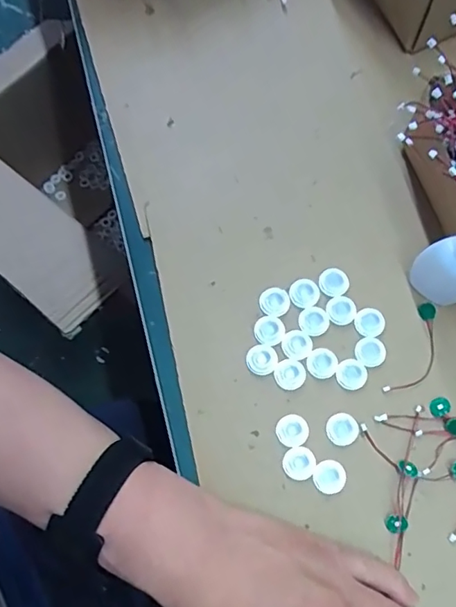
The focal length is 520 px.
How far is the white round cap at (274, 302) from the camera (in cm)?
40.0
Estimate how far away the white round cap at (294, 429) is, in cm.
37.7
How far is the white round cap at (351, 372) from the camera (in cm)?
39.1
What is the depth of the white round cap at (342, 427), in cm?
37.8
